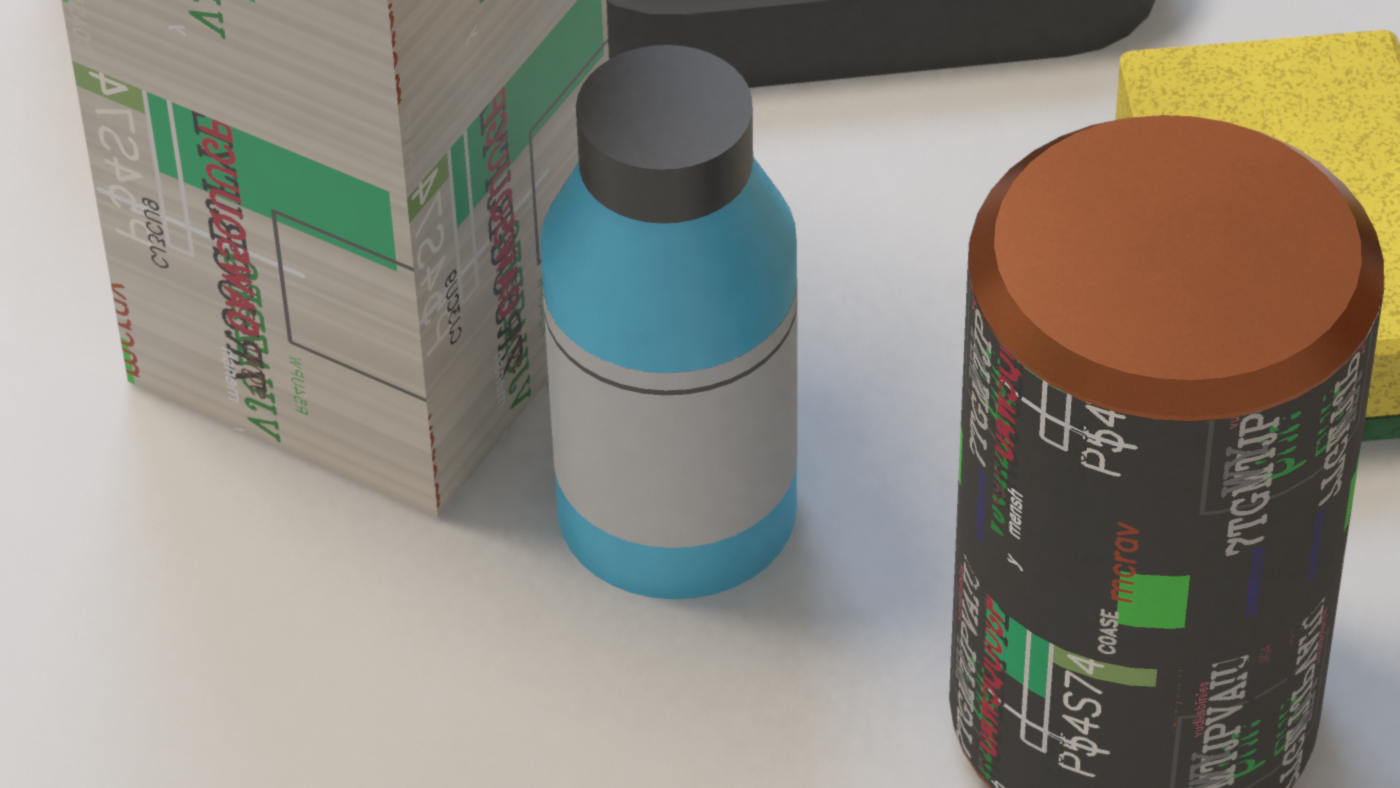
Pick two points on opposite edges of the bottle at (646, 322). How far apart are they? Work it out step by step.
Actual span ≈ 4.4 cm
Endpoints: (545, 322), (796, 322)
Span in pixels = 796 − 545 = 251 px
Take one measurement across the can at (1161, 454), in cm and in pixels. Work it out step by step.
Actual span ≈ 6.5 cm
Endpoints: (960, 446), (1358, 463)
Span in pixels = √((1358 − 960)² + (463 − 446)²) = 398 px
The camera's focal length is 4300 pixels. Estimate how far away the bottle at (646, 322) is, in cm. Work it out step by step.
Depth = focal length × actual span / span in pixels = 4300 × 4.4 / 251 = 75.4 cm
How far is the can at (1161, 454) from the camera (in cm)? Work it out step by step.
Depth = focal length × actual span / span in pixels = 4300 × 6.5 / 398 = 70.2 cm
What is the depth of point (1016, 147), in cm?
86.8
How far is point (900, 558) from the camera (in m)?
0.797
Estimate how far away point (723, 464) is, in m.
0.766
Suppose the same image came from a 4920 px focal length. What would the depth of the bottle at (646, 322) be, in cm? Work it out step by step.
Depth = focal length × actual span / span in pixels = 4920 × 4.4 / 251 = 86.2 cm
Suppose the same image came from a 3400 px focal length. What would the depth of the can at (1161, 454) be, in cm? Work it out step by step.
Depth = focal length × actual span / span in pixels = 3400 × 6.5 / 398 = 55.5 cm
